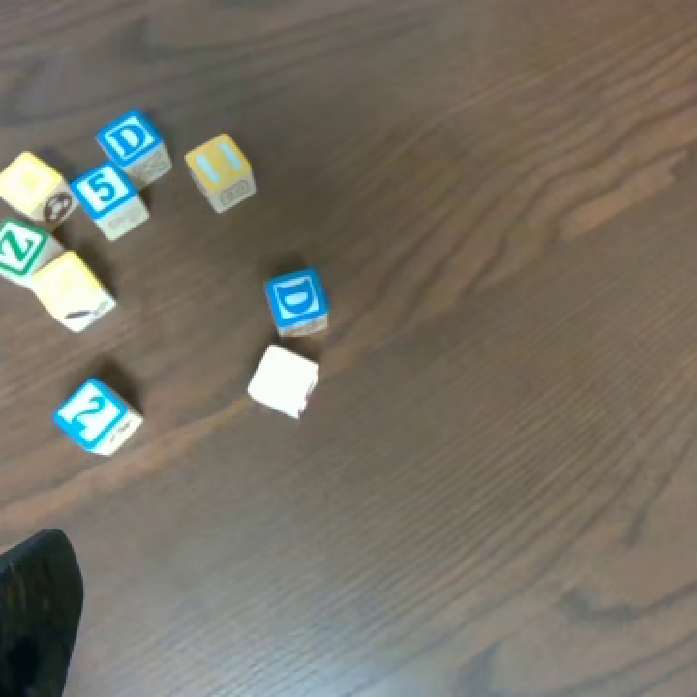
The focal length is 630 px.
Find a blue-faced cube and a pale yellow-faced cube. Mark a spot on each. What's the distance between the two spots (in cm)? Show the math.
Blue-faced cube: pixel (97, 419), depth ≈ 34.3 cm
Pale yellow-faced cube: pixel (221, 173), depth ≈ 39.0 cm
Gap across the image ≈ 15.8 cm
Depth gap = 39.0 − 34.3 = 4.7 cm
Straight-line distance = √(gap across the image² + depth gap²) = √(15.8² + 4.7²) = 16.5 cm
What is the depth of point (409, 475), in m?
0.379
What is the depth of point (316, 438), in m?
0.381
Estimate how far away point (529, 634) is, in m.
0.359
